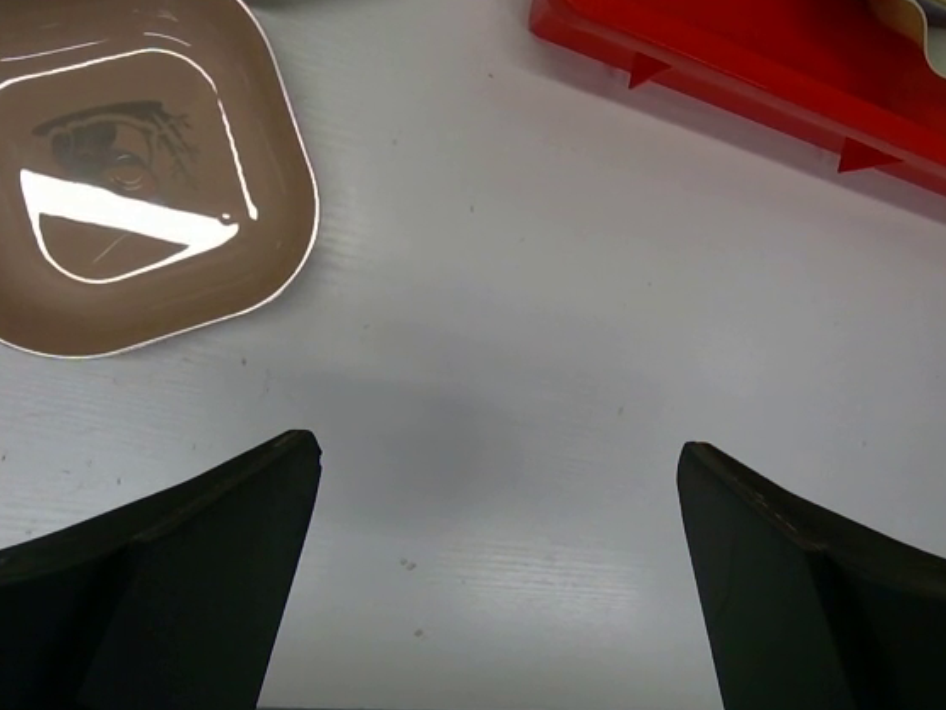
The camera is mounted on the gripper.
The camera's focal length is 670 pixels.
> Could you tell me how far to the left or right the pinkish-tan plate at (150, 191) is from the fingers? Round it. Say it as you would aloud.
fifteen centimetres left
> How far forward until the jaws are level with the pinkish-tan plate? Round it. Say it as you would aloud.
sixteen centimetres
